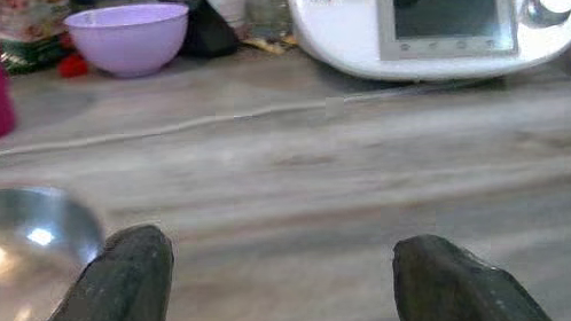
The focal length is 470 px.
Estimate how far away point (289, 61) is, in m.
0.55
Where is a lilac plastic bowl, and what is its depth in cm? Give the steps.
Pixel: (126, 37)
Edge pixels: (75, 47), (185, 34)
Apparent span = sqrt((185 - 75)^2 + (47 - 34)^2) = 111 px
Real span: about 12.1 cm
Distance from the camera = focal length * real span / apparent span = 470 * 12.1 / 111 = 51.2 cm
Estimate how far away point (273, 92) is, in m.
0.46
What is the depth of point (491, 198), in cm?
26.9
